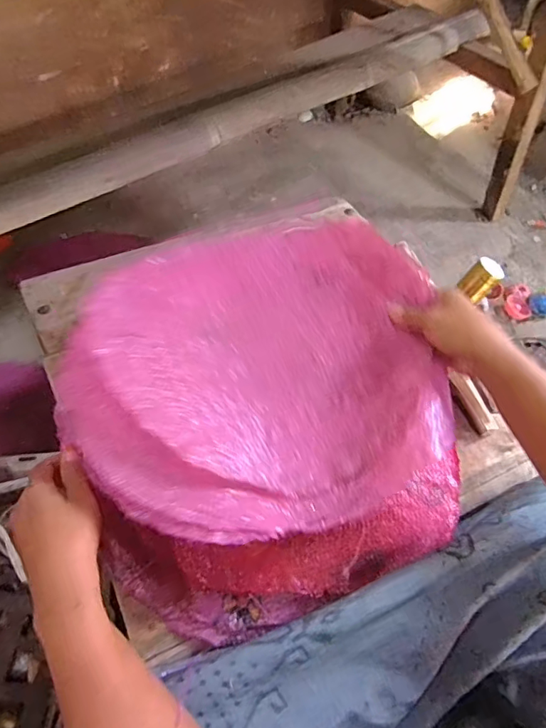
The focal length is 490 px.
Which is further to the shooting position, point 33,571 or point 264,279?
point 264,279

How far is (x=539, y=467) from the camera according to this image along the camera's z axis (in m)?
0.42

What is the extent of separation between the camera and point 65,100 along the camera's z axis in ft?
3.81

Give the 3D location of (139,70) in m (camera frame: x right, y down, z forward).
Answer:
(-0.311, -0.694, 1.180)

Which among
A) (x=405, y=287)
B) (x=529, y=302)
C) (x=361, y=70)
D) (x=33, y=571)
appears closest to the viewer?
(x=33, y=571)

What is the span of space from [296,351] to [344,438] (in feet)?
0.38

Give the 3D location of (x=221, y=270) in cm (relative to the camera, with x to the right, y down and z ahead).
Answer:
(-5.9, -11.2, 58.6)

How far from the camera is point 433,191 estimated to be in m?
1.37

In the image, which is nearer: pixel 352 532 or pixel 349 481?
pixel 349 481

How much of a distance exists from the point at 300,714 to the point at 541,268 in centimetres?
114.8

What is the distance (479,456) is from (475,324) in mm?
191

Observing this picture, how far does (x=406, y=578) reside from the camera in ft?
1.40

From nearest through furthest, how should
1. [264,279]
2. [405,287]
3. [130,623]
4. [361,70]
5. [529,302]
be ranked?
1. [130,623]
2. [405,287]
3. [264,279]
4. [361,70]
5. [529,302]

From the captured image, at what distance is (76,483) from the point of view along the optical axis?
0.44 meters

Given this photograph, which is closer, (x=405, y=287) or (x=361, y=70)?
(x=405, y=287)

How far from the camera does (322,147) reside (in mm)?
1409

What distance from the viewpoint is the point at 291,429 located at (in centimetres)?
45.2

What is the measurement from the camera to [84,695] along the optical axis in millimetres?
347

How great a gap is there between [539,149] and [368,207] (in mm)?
522

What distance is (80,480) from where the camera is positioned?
0.44 m

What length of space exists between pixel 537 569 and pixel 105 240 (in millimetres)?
1154

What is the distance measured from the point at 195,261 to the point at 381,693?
0.48 m

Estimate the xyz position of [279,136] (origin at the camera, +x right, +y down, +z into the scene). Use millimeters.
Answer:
(24, -705, 1512)
